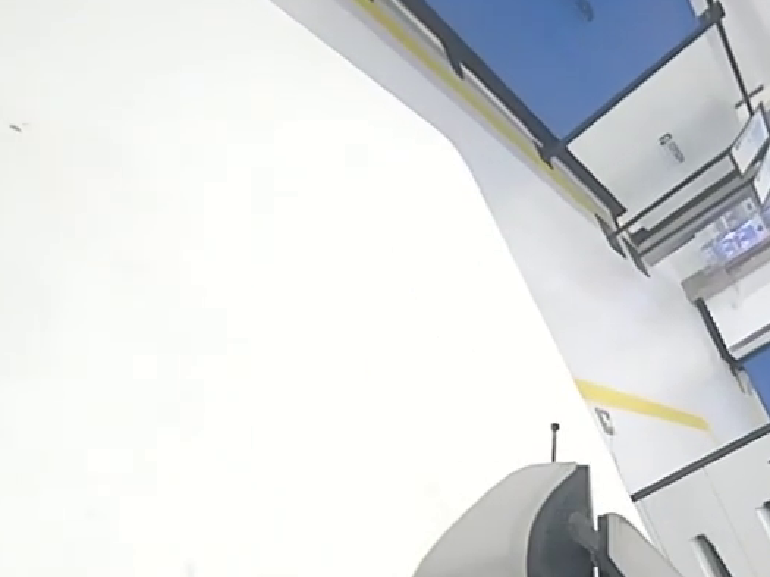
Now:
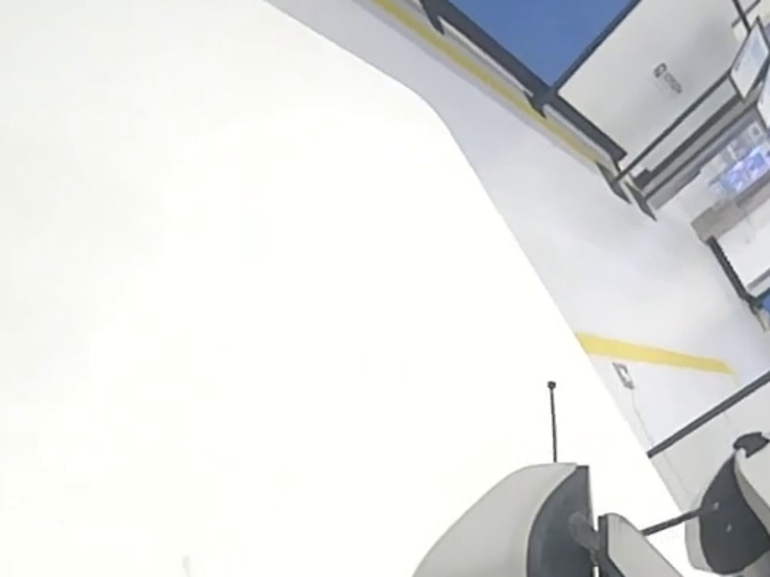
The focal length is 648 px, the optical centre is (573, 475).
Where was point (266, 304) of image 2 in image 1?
[289, 315]
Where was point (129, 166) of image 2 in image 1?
[176, 169]
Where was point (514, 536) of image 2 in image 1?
moved
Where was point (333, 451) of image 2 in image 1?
[339, 464]
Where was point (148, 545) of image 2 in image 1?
[157, 537]
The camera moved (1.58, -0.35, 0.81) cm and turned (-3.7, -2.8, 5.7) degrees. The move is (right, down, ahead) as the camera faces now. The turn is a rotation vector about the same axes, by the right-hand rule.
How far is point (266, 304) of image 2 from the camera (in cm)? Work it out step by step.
Match in image 1: (289, 315)
Lens distortion: small
With the camera's turn undone = (289, 315) rotated by (3.7, 2.8, -5.7) degrees = (305, 301)
Disparity in x = 305 - 266 = 39 px
Pixels from centre = 305 - 573 = -268 px
Depth = (focal length * move right - pixels from centre * move ahead) / disparity = (648 * 1.58 - (-268) * 0.81) / 39 = (1023.84 - (-217.08)) / 39 = 1240.92 / 39 = 31.8 cm
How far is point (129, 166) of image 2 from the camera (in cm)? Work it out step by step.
Match in image 1: (176, 169)
Lens distortion: small
With the camera's turn undone = (176, 169) rotated by (3.7, 2.8, -5.7) degrees = (177, 166)
Disparity in x = 177 - 129 = 48 px
Pixels from centre = 177 - 573 = -396 px
Depth = (focal length * move right - pixels from centre * move ahead) / disparity = (648 * 1.58 - (-396) * 0.81) / 48 = (1023.84 - (-320.76)) / 48 = 1344.6 / 48 = 28.0 cm
